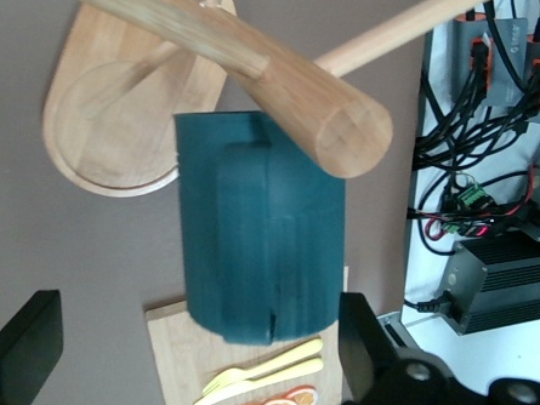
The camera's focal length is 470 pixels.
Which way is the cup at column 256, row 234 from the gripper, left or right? Right.
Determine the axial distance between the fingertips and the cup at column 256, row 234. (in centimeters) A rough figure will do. Around 1 cm.
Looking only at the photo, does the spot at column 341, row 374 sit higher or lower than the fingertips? Lower.
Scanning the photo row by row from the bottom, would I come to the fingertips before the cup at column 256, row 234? Yes.
